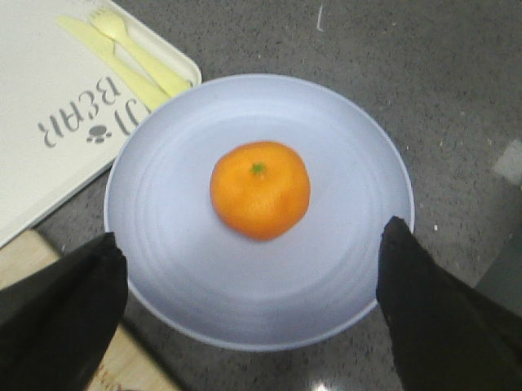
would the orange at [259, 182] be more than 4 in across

No.

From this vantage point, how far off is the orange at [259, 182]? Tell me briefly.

Around 10.4 in.

